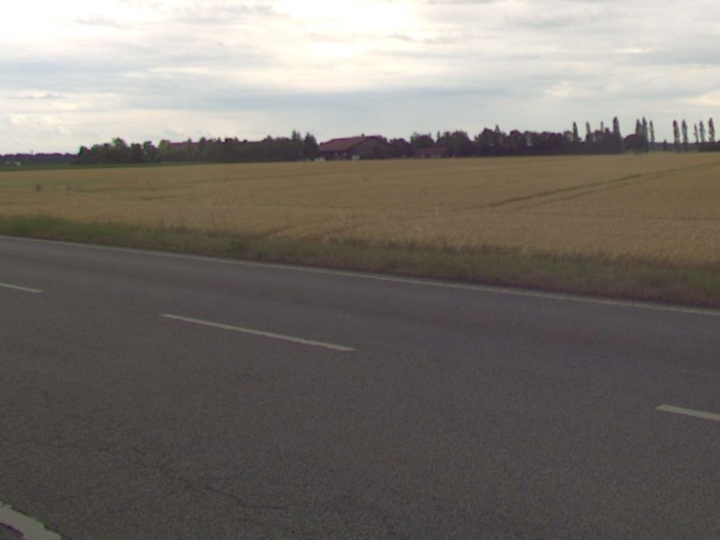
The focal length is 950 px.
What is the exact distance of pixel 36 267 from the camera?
16517mm

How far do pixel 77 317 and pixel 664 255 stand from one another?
8957 millimetres

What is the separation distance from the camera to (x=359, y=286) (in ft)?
41.9

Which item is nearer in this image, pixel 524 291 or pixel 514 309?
pixel 514 309

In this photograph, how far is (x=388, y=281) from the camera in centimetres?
1329

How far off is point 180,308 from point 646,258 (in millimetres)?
7742

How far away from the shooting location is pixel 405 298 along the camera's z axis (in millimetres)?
11249

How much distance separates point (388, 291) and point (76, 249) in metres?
10.1

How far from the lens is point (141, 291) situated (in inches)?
499

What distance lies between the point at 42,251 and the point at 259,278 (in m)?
7.66

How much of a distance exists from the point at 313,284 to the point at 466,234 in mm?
7615

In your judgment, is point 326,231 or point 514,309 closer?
point 514,309

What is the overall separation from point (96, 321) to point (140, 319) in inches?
16.7

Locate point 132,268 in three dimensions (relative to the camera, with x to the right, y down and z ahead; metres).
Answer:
(-3.60, -0.07, 15.99)

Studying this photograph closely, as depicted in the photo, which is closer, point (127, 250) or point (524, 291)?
point (524, 291)

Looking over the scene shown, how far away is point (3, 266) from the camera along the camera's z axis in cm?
1685

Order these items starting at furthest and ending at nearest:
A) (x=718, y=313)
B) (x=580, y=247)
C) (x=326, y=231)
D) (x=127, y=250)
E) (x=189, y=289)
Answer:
(x=326, y=231)
(x=127, y=250)
(x=580, y=247)
(x=189, y=289)
(x=718, y=313)

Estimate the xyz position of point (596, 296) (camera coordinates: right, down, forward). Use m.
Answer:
(2.79, 0.31, 11.07)

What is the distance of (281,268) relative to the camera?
15.3m

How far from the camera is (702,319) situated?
9219mm

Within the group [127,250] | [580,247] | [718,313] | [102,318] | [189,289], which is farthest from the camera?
[127,250]

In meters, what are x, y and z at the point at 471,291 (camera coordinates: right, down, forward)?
(1.39, 0.26, 11.70)

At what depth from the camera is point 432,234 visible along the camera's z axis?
20.5 metres
